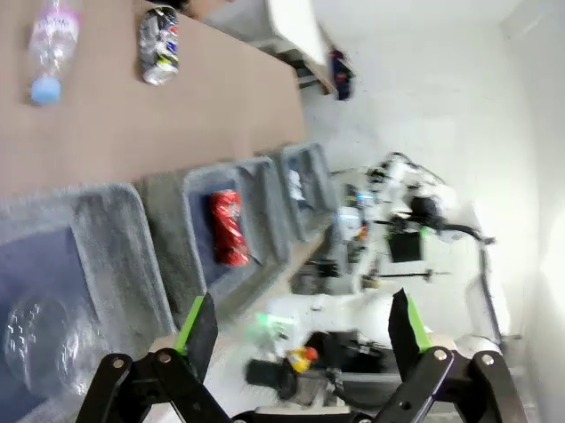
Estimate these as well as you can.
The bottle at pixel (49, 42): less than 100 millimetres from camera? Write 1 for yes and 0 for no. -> 0
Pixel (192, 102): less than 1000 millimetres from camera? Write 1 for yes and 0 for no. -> 1
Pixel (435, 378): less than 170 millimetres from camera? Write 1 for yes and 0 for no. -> 1
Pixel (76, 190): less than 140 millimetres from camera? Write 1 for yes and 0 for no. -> 0
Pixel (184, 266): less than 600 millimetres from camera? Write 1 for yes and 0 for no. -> 1
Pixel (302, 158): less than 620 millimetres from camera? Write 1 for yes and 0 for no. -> 0
